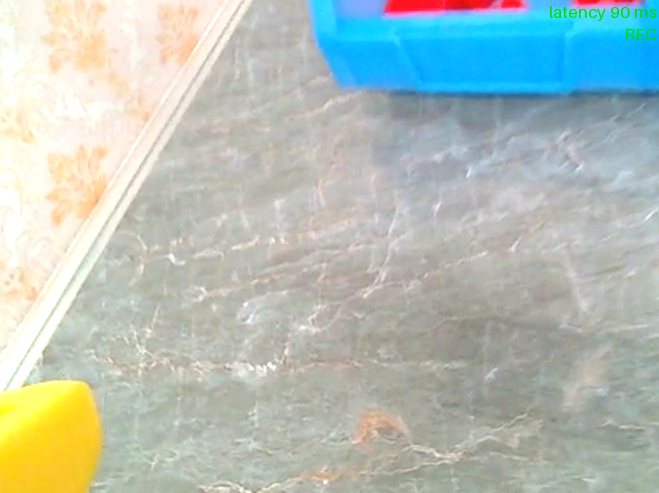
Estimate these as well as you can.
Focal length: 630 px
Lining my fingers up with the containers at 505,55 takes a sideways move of 3.9 cm right.
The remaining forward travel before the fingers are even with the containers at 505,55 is 18.9 cm.
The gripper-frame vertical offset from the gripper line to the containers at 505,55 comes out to 0.6 cm up.
